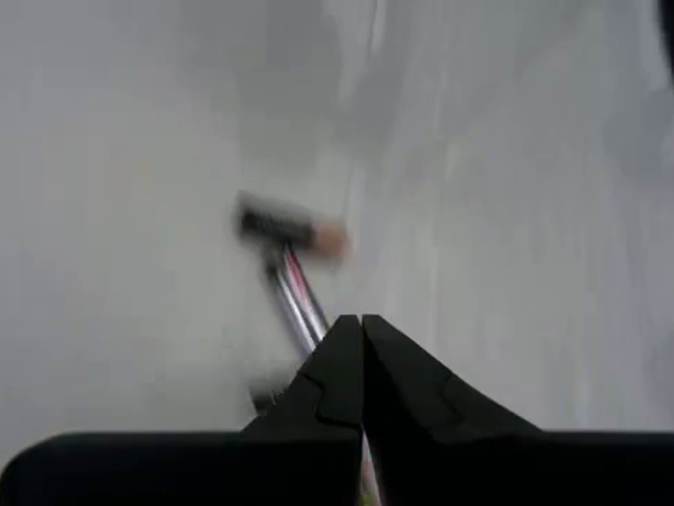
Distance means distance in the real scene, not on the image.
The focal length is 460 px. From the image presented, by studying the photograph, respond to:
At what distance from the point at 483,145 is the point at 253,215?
0.13 metres

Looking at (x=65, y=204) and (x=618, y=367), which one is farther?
(x=618, y=367)

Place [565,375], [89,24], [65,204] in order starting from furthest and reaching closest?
[565,375] → [89,24] → [65,204]

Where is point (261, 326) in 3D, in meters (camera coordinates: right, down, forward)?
(-0.031, 0.030, 0.184)

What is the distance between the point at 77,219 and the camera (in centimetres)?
17.4

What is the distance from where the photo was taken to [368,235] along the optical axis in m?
0.21

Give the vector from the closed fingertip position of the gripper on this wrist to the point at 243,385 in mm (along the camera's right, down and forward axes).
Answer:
(-41, 32, 66)

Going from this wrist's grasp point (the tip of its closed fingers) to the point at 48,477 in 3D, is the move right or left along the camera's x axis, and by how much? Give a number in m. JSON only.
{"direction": "left", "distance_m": 0.028}

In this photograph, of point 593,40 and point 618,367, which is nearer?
point 618,367

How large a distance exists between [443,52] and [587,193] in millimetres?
113

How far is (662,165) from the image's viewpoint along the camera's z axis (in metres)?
0.28

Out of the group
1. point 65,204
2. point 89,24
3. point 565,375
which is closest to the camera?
point 65,204

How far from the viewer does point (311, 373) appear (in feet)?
0.24

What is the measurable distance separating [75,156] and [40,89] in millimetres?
34

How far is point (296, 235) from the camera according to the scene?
7.82 inches

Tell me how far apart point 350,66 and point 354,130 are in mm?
37

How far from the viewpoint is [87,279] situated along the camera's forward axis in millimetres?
169

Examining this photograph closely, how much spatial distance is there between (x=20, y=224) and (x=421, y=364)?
6.51 inches

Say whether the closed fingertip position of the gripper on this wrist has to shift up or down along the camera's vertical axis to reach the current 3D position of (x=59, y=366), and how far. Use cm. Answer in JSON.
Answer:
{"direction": "down", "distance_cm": 2.1}

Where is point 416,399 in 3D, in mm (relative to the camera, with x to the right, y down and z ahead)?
(11, 21, 66)

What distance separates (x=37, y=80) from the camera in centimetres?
18.4

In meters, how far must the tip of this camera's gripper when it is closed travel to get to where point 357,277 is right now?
0.09

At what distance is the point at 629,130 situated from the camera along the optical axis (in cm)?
28.5

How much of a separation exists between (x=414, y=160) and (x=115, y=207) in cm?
14.1

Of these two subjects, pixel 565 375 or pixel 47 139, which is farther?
pixel 565 375

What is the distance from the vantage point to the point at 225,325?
0.18m

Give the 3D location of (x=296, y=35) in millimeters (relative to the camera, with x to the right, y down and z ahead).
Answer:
(-21, -110, 231)
